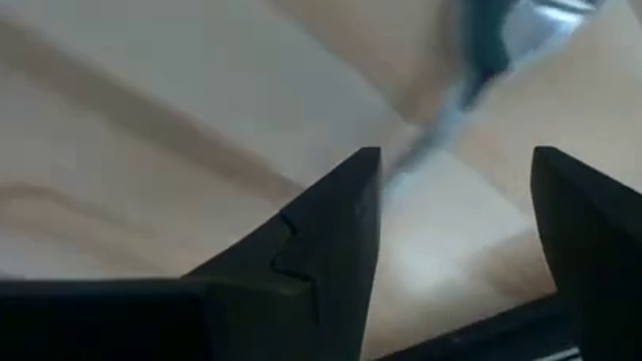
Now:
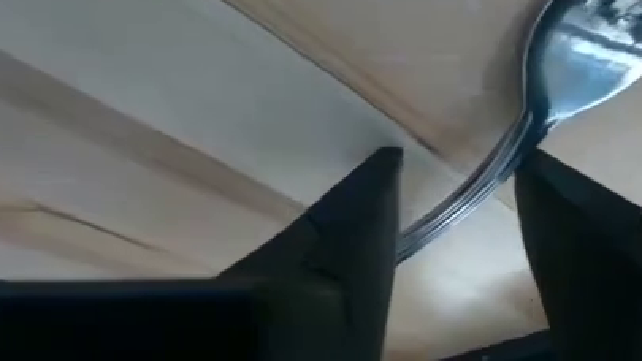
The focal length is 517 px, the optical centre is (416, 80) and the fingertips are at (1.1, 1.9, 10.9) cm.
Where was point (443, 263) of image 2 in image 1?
[413, 238]
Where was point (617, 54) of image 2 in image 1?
[547, 7]
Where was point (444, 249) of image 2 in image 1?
[415, 223]
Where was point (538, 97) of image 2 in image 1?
[477, 54]
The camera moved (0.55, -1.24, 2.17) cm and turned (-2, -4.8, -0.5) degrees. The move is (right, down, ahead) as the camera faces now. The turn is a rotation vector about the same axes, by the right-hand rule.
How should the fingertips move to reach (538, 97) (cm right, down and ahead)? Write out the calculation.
Same point in image 1: (477, 54)
Lens distortion: small
Corrected for the turn = (477, 54) rotated by (2, 4.8, 0.5) degrees = (522, 36)
Parallax in y = 36 - 97 = -61 px
Pixels from centre = 36 - 80 = -44 px
Depth = (focal length × move down - pixels from centre × move ahead) / parallax = (517 × (-1.24) - (-44) × 2.17) / (-61) = (-641.08 - (-95.48)) / (-61) = -545.6 / (-61) = 8.9 cm
Right of the camera = (x - centre x) × depth / focal length = (538 - 416) × 8.9 / 517 = 2.1 cm
Down from the camera = (y - centre y) × depth / focal length = (97 - 80) × 8.9 / 517 = 0.3 cm
From the fingertips = (right, down, depth) - fingertips = (2.1, 0.3, 8.9) - (1.1, 1.9, 10.9) = (1.0, -1.6, -2.0) cm
If I closed now, would that point be between the fingertips? no
